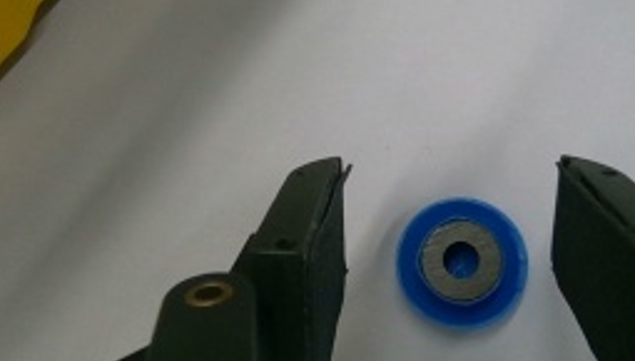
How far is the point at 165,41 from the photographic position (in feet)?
0.518

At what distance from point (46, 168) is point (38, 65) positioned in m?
0.032

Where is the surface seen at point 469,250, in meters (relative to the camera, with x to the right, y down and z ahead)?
(0.034, 0.016, 0.118)

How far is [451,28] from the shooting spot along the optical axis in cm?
14.2

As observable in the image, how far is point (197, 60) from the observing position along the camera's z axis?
0.505ft

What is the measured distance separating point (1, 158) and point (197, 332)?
11.5 centimetres

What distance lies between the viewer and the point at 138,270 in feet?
0.452

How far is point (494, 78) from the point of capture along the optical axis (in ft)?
0.445

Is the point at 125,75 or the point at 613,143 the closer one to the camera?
the point at 613,143

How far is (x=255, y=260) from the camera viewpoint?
7.5cm

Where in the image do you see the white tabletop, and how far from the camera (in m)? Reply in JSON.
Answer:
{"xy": [616, 21], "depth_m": 0.134}

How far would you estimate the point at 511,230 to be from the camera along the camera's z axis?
116 millimetres

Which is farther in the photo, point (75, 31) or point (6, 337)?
point (75, 31)

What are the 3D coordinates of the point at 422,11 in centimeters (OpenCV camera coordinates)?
(2.9, -4.7, 14.6)

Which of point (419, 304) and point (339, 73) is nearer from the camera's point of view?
point (419, 304)

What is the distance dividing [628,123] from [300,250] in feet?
0.317

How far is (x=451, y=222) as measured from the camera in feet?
0.390

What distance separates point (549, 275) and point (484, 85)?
5.0 centimetres
